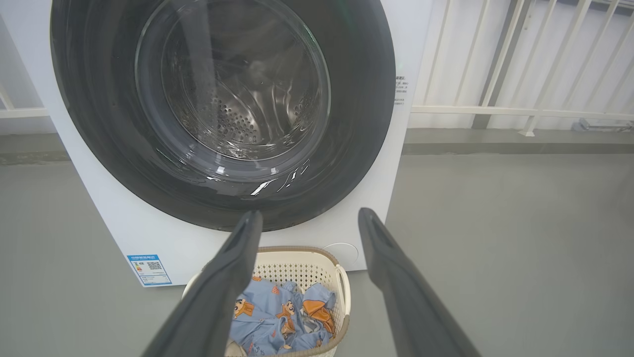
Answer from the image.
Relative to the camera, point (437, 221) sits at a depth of 32.9 inches.
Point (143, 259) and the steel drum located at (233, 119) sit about 14.2 inches from each other.
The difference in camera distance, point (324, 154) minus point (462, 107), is -36.6 inches.
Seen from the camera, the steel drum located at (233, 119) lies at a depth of 17.9 inches.
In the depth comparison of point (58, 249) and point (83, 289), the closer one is point (83, 289).
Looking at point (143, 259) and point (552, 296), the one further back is point (552, 296).
